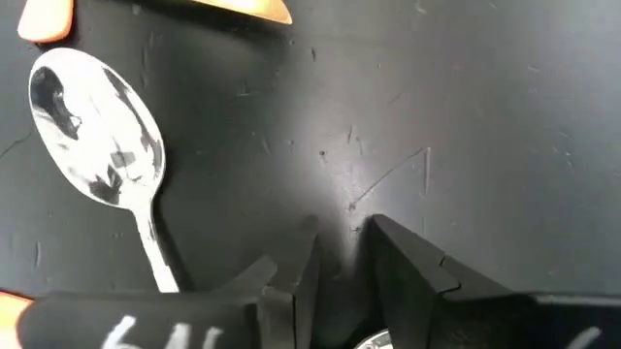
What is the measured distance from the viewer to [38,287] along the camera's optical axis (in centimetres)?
9.9

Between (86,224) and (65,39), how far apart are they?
6.7 cm

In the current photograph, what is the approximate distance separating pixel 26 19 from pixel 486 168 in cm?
17.0

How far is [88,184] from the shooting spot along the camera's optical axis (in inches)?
4.10

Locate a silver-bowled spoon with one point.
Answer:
(98, 137)

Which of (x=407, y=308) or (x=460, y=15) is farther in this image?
(x=460, y=15)

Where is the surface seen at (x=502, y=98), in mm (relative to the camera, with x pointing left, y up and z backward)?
(-69, 29, -116)

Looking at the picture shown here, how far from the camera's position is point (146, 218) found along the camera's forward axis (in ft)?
0.339

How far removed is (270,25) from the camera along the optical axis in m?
0.116

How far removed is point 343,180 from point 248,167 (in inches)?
1.28

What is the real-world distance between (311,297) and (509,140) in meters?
0.090

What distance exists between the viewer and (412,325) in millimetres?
71

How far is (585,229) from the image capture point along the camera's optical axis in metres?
0.110

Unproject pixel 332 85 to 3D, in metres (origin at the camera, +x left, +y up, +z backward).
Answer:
(-0.006, 0.032, -0.113)

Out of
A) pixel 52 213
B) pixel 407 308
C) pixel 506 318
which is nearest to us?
pixel 506 318

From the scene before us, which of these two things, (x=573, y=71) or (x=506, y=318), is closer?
(x=506, y=318)

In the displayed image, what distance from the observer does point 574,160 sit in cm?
11.4

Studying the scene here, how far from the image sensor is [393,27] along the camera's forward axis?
118mm
